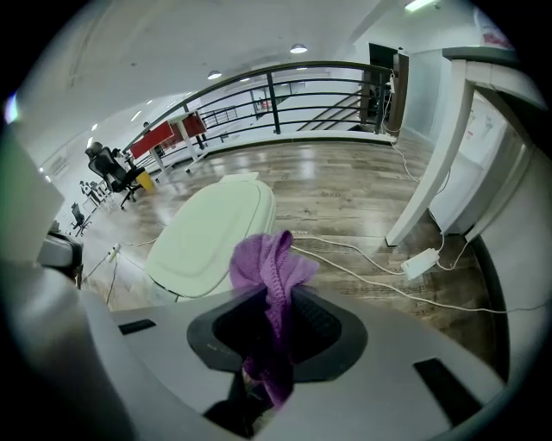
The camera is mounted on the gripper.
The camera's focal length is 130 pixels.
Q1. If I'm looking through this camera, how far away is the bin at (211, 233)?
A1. Looks like 18.1 cm.

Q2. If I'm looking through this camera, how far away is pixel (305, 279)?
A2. It's 10.4 cm away.

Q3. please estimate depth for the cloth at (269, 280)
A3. That's 10.5 cm.

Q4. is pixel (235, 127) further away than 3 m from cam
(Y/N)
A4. N

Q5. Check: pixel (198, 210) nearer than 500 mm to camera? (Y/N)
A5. Y

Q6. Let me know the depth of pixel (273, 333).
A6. It's about 9.4 cm away.

